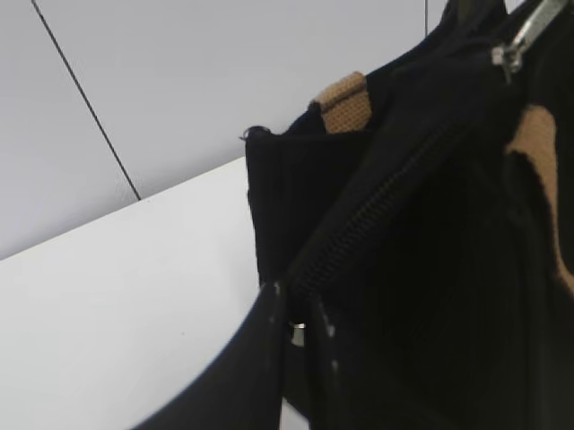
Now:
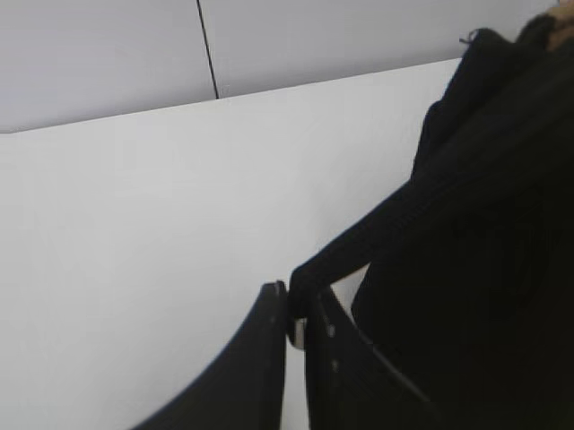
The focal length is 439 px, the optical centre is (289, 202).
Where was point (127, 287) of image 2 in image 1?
[61, 411]
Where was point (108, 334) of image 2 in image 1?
out of view
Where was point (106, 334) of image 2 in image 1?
out of view
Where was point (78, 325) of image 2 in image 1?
out of view
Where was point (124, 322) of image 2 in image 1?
out of view
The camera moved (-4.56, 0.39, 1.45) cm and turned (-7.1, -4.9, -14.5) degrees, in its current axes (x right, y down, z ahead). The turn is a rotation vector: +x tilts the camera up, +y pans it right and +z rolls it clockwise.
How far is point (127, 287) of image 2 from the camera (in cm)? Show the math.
Same point in image 1: (61, 411)
Lens distortion: small
Corrected for the turn = (61, 411) rotated by (7.1, 4.9, 14.5) degrees = (80, 288)
Shift in x = 80 - 127 = -47 px
Pixels from centre = 80 - 289 = -209 px
Depth = (focal length * move right - pixels from centre * move ahead) / shift = (439 * (-4.56) - (-209) * 1.45) / (-47) = (-2001.84 - (-303.05)) / (-47) = -1698.79 / (-47) = 36.1 cm
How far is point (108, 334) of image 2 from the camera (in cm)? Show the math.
Same point in image 1: out of view, so can't triangulate
Estimated depth ≈ 34.1 cm
